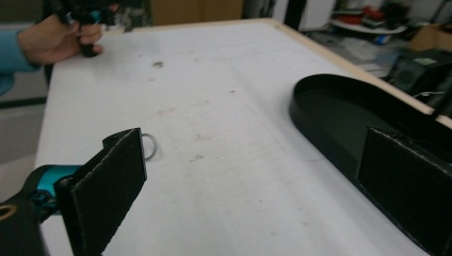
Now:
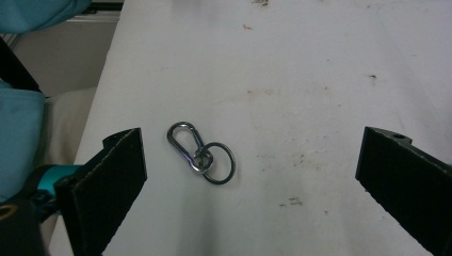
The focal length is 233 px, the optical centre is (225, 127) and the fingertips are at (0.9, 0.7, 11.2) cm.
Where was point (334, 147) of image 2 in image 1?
[216, 128]
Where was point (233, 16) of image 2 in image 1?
[141, 75]
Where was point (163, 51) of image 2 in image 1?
[93, 101]
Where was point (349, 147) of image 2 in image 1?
[224, 126]
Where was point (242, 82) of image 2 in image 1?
[154, 108]
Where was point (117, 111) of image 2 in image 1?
[64, 140]
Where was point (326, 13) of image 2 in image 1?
[201, 66]
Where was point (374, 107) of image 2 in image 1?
[235, 105]
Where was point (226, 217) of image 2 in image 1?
[157, 175]
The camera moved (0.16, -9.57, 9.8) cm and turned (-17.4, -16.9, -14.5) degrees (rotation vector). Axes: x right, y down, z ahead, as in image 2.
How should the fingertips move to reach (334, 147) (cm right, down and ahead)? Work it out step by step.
Same point in image 1: (216, 128)
Lens distortion: small
Without the rotation = (216, 128) rotated by (17.4, 16.9, 14.5) degrees = (297, 61)
Shift in y = 61 - 147 = -86 px
Pixels from centre = 61 - 127 = -66 px
Depth = (focal length * move down - pixels from centre * move ahead) / shift = (233 * (-9.57) - (-66) * 9.8) / (-86) = (-2229.81 - (-646.8)) / (-86) = -1583.01 / (-86) = 18.4 cm
Right of the camera = (x - centre x) * depth / focal length = (334 - 225) * 18.4 / 233 = 8.6 cm
Down from the camera = (y - centre y) * depth / focal length = (147 - 127) * 18.4 / 233 = 1.6 cm
Offset = (right, down, depth) - fingertips = (8.6, 1.6, 18.4) - (0.9, 0.7, 11.2) = (7.7, 0.9, 7.2) cm
Would the fingertips close on that exact spot? no
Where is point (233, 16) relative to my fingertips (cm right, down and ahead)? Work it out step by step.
Same point in image 1: (141, 75)
Lens distortion: small
Without the rotation = (141, 75) rotated by (17.4, 16.9, 14.5) degrees = (233, -15)
Shift in y = -15 - 16 = -31 px
Pixels from centre = -15 - 127 = -142 px
Depth = (focal length * move down - pixels from centre * move ahead) / shift = (233 * (-9.57) - (-142) * 9.8) / (-31) = (-2229.81 - (-1391.6)) / (-31) = -838.21 / (-31) = 27.0 cm
Right of the camera = (x - centre x) * depth / focal length = (233 - 225) * 27.0 / 233 = 0.9 cm
Down from the camera = (y - centre y) * depth / focal length = (16 - 127) * 27.0 / 233 = -12.9 cm
Offset = (right, down, depth) - fingertips = (0.9, -12.9, 27.0) - (0.9, 0.7, 11.2) = (0.0, -13.6, 15.8) cm
Would the fingertips close on that exact spot? no
